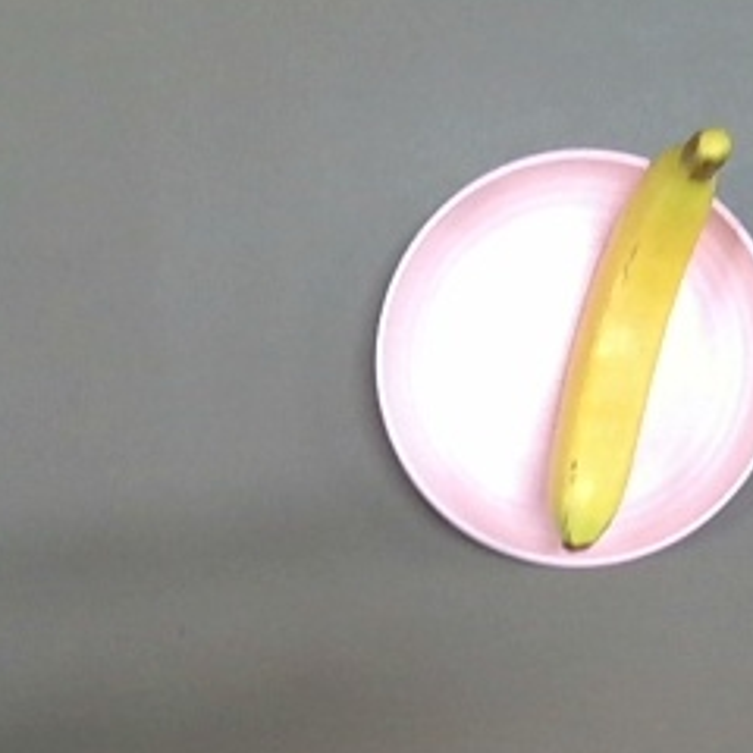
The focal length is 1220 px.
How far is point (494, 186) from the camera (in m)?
0.569
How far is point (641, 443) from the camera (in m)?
0.598
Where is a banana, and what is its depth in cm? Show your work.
Pixel: (632, 343)
Opposite edges: (561, 536), (682, 146)
Span in the image = √((682 - 561)² + (536 - 146)²) = 408 px
Physical span ≈ 17.8 cm
Distance from the camera = focal length · physical span / span in the image = 1220 · 17.8 / 408 = 53.2 cm
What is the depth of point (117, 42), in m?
0.574
